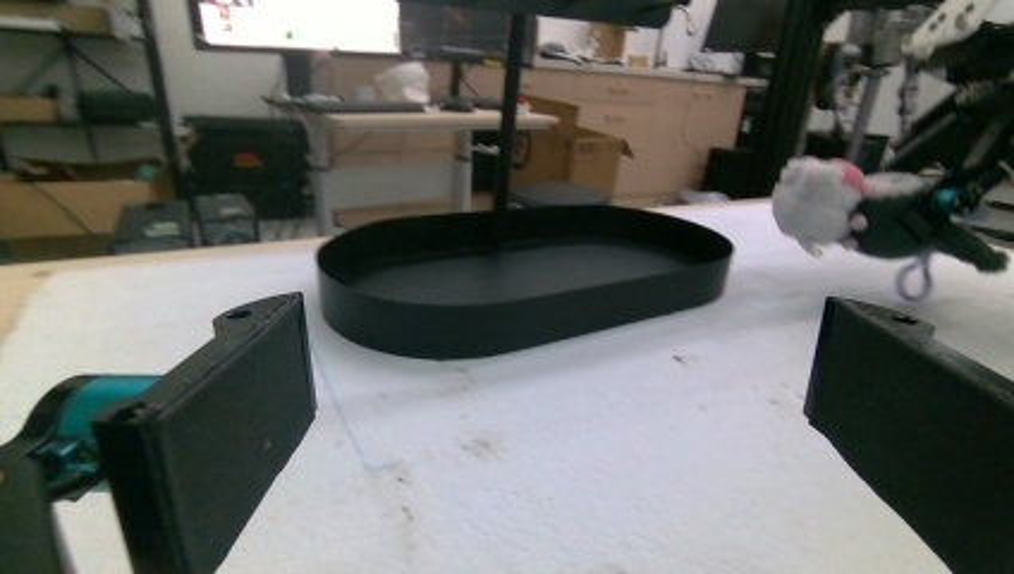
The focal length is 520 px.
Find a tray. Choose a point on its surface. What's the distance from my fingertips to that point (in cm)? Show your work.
Where the fingertips would meet: at (551, 320), depth ≈ 11.4 cm
Tray: at (527, 281), depth ≈ 36.3 cm
Forward = object depth − fingertip depth = 36.3 − 11.4 = 24.9 cm
Right of the fingertips ≈ 0.4 cm
Down from the fingertips ≈ -1.1 cm
Straight-line distance = √(forward² + right² + down²) = √(24.9² + 0.4² + (-1.1)²) = 24.9 cm
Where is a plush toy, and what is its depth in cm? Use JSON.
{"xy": [835, 209], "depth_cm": 33.5}
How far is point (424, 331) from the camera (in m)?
0.25
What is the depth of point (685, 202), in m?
2.52
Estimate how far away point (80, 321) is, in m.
0.28
